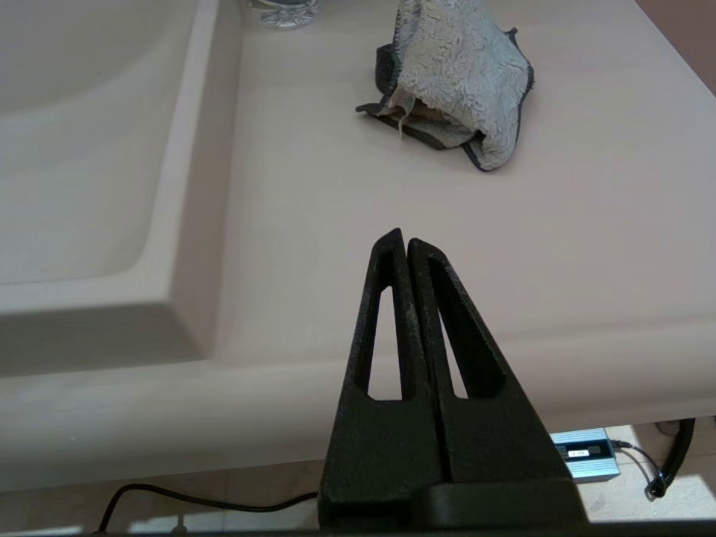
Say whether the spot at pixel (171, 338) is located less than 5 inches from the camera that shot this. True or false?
False.
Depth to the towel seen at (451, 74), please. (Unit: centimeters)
The estimated depth of the towel seen at (451, 74) from the camera is 28.4 centimeters.
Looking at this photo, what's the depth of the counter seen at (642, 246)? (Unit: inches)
The counter seen at (642, 246) is at a depth of 11.0 inches.
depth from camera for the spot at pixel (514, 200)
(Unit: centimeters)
The depth of the spot at pixel (514, 200) is 29.8 centimeters.
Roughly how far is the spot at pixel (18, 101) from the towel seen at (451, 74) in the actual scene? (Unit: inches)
The segment joining the spot at pixel (18, 101) and the towel seen at (451, 74) has a length of 14.9 inches.
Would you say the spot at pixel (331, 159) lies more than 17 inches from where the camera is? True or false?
False.
